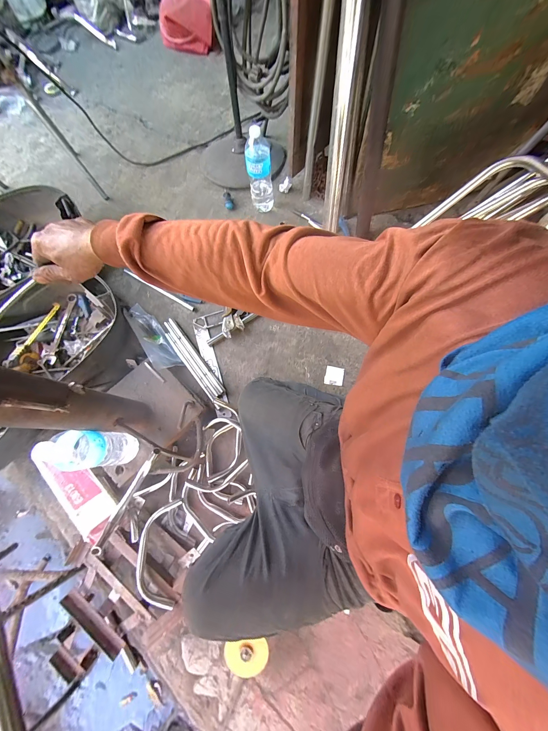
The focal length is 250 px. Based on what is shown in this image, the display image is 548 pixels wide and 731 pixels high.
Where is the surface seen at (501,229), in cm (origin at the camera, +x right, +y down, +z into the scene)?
(17.0, -10.2, 18.7)

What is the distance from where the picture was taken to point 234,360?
815 mm

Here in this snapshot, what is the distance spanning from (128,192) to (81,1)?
1073 mm

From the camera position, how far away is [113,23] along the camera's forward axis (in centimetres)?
119.5

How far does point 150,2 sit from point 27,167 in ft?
3.716

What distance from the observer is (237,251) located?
0.298 m

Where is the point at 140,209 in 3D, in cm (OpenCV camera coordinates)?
(-53.0, -62.3, 99.7)

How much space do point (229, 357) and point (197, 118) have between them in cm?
116.6

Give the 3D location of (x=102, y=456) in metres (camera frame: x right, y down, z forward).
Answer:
(-0.392, 0.206, 0.576)

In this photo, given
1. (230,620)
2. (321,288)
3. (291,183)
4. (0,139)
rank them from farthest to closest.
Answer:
(0,139) → (291,183) → (230,620) → (321,288)

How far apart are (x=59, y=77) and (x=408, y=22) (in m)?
1.555

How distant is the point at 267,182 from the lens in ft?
2.967

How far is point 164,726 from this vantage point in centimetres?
70.1

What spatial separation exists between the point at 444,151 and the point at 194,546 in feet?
4.675

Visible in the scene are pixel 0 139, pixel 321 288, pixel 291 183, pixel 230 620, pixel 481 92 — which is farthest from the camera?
pixel 0 139

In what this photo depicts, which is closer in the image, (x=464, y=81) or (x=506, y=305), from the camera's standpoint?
(x=506, y=305)

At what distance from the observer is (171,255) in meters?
0.311

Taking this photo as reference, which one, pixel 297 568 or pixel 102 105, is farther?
pixel 102 105

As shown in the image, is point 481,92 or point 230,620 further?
point 481,92

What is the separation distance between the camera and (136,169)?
101.4cm

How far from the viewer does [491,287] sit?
0.172m

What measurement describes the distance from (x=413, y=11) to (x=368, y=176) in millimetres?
320

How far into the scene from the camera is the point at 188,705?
62.0 cm
